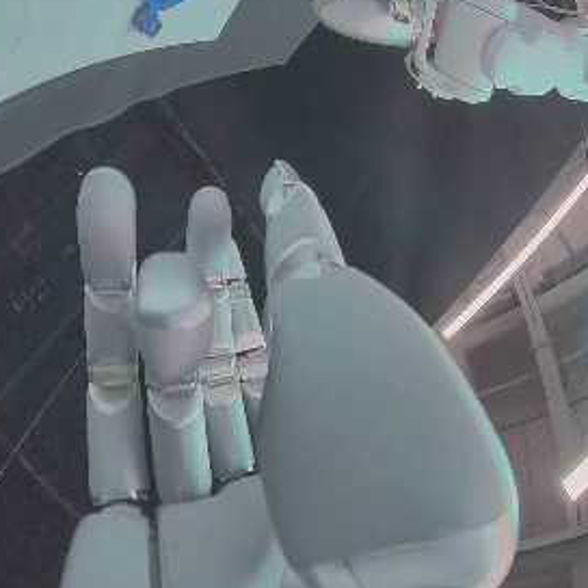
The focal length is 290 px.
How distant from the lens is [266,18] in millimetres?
406

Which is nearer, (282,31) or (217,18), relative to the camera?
(217,18)

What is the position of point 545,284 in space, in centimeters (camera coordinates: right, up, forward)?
(267.8, 8.7, 240.5)

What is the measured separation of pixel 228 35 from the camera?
0.359 m

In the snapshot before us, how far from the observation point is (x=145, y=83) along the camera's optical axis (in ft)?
0.947

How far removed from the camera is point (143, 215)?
0.737m

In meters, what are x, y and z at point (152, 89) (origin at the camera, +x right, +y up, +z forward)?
(-0.180, 0.206, 0.311)

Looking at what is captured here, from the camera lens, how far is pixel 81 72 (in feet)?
0.616

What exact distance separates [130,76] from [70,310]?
53.0cm

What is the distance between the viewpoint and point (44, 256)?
1.777ft

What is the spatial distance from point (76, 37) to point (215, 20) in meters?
0.199

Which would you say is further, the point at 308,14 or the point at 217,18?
the point at 308,14

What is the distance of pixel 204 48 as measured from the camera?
0.338m

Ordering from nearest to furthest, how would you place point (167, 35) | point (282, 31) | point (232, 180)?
point (167, 35), point (282, 31), point (232, 180)

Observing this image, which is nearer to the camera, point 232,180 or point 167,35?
point 167,35

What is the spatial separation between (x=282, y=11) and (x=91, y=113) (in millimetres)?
362

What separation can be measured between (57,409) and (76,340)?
0.463 ft

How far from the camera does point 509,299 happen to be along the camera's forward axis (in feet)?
8.325

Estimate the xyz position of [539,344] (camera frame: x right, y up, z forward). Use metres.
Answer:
(2.099, -0.350, 1.950)

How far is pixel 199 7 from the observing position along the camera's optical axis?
25.7 cm

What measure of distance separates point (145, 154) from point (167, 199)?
0.126 meters

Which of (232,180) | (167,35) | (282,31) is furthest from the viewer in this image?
(232,180)

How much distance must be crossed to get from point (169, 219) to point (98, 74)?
0.612m
